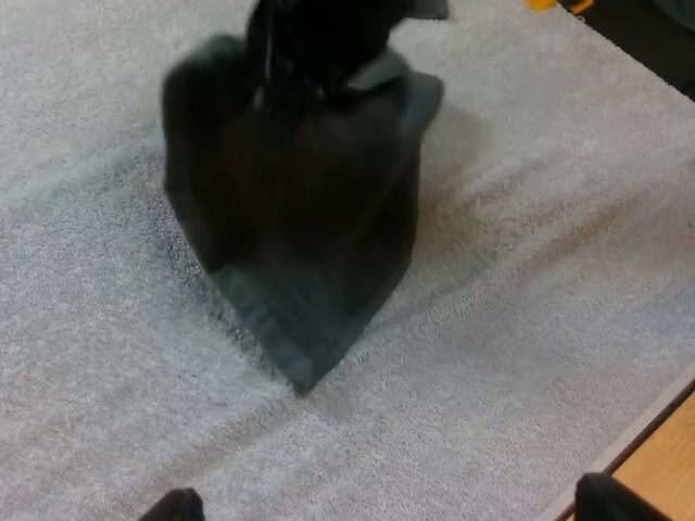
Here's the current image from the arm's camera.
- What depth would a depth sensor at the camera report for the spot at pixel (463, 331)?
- ~446 mm.
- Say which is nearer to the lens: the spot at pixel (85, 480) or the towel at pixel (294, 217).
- The spot at pixel (85, 480).
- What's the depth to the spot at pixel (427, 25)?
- ~626 mm.
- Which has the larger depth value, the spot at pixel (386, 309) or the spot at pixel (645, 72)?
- The spot at pixel (645, 72).
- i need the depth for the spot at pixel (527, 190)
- ~528 mm.
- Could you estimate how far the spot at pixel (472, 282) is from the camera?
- ~469 mm.
